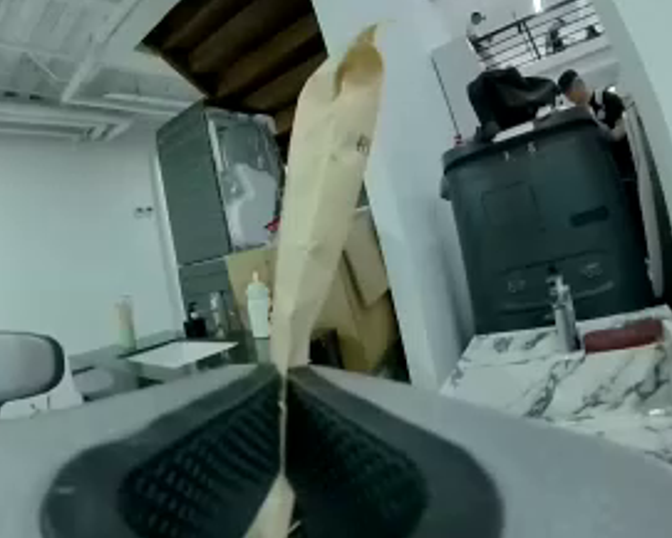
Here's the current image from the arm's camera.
- Who's closer to the camera, the spot at (117, 313) or the spot at (95, 80)?
A: the spot at (95, 80)
B: the spot at (117, 313)
- B: the spot at (117, 313)
- Give me the depth of the spot at (363, 271).
A: 121 cm
B: 68 cm
- A: 121 cm
- How far from the spot at (120, 311) is the spot at (363, 271)?
A: 40 cm
B: 64 cm
C: 103 cm
D: 25 cm
- C: 103 cm
- does the spot at (358, 11) exceed 90 cm in distance from the camera
A: No
B: Yes
- B: Yes
- Which of these is closer to the viewer: the spot at (127, 30) or the spot at (120, 311)?
A: the spot at (127, 30)
B: the spot at (120, 311)
- B: the spot at (120, 311)
